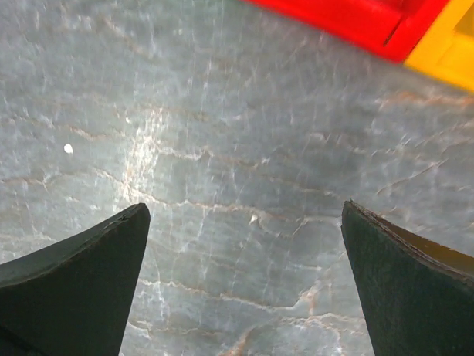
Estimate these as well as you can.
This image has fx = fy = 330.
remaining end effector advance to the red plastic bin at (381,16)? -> About 4.5 in.
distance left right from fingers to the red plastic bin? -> 3.2 in right.
